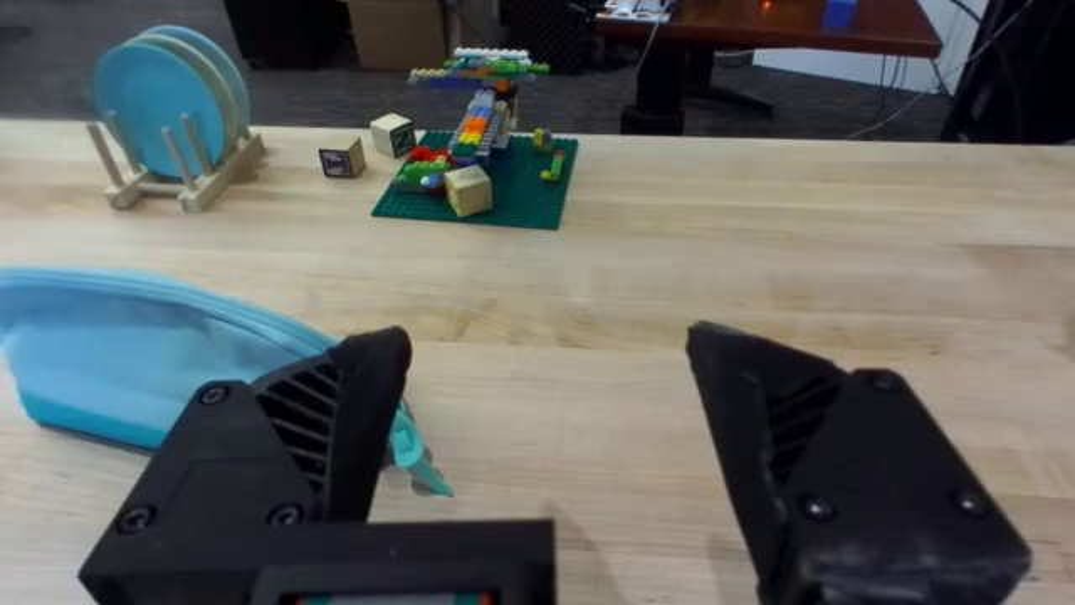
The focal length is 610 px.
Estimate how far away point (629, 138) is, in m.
0.629
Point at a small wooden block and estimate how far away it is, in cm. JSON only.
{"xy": [467, 184], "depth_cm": 49.5}
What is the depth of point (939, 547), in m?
0.098
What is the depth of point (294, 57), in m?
3.143
